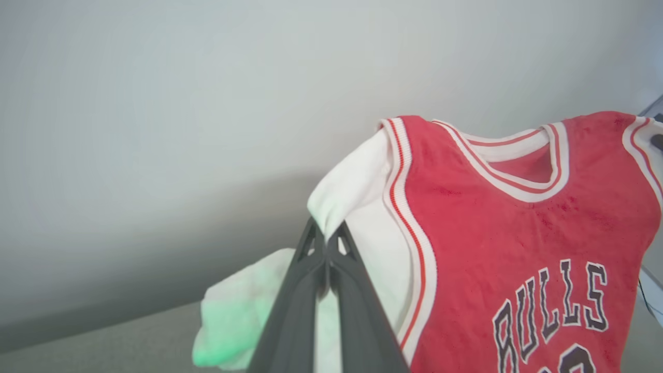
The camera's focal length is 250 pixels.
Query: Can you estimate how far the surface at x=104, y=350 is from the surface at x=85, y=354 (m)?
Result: 0.011 metres
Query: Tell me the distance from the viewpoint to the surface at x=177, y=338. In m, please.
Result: 0.183 metres
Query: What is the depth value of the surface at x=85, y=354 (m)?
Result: 0.159 metres
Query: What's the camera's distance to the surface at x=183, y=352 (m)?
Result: 0.179 metres
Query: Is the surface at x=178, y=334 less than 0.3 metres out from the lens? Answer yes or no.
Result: yes
